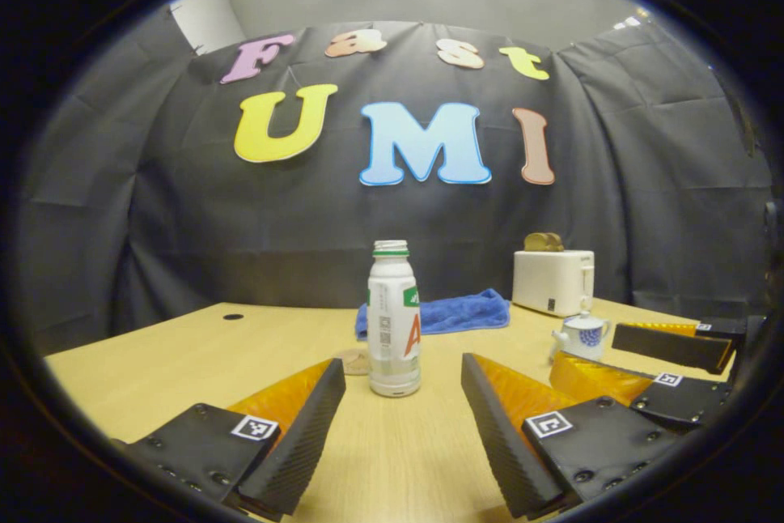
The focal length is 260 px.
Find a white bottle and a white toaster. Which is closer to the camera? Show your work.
White bottle: at (393, 303), depth ~ 27.1 cm
White toaster: at (552, 291), depth ~ 56.5 cm
Comparison: 27.1 < 56.5
Closer: white bottle
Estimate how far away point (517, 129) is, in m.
0.75
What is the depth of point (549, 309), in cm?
56.7
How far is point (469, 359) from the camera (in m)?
0.14
